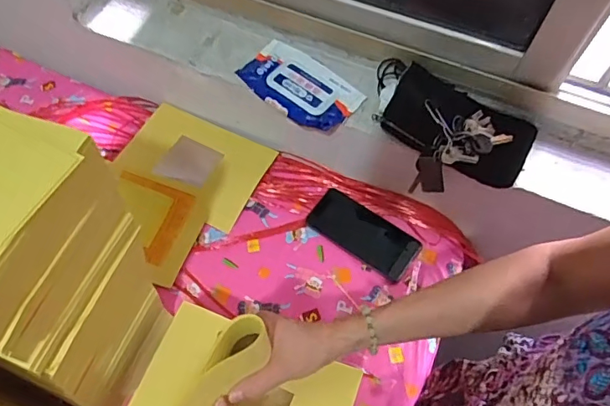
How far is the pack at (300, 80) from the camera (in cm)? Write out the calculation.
Endpoints: (256, 55), (347, 119)
Physical size ≈ 16.2 cm
Size in the image = sqrt((347 - 256)^2 + (119 - 55)^2) = 111 px
Focal length ≈ 490 px
Depth = focal length * physical size / size in the image = 490 * 16.2 / 111 = 71.5 cm
